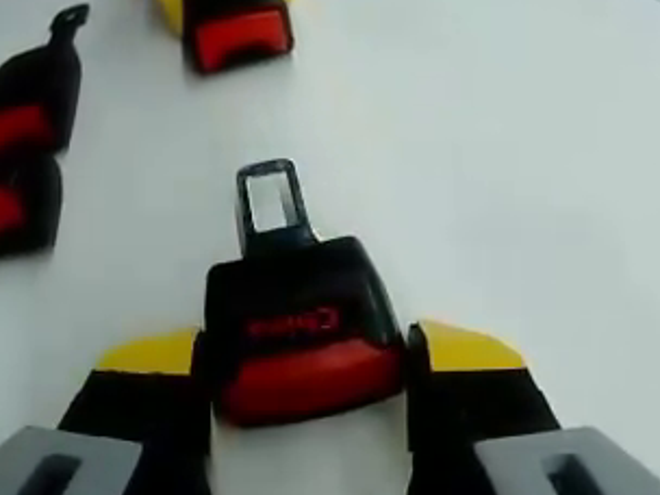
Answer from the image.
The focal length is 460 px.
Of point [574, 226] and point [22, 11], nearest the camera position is point [574, 226].
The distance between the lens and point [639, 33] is 23 cm.
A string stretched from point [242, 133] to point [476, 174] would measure 10 cm.
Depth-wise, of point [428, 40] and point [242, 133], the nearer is point [242, 133].
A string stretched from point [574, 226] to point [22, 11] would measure 43 cm.
